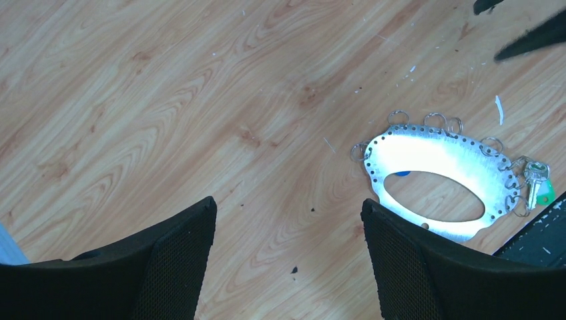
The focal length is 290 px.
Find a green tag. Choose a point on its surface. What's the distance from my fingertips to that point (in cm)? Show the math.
Where the fingertips would meet: at (286, 198), depth ≈ 14.9 cm
Green tag: at (545, 196), depth ≈ 31.1 cm
Forward = object depth - fingertip depth = 31.1 - 14.9 = 16.2 cm
Right of the fingertips ≈ 28.2 cm
Down from the fingertips ≈ 1.8 cm
Total distance = √(forward² + right² + down²) = √(16.2² + 28.2² + 1.8²) = 32.6 cm
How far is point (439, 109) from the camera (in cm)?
33.0
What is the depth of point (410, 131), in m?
0.328
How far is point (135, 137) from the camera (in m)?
0.367
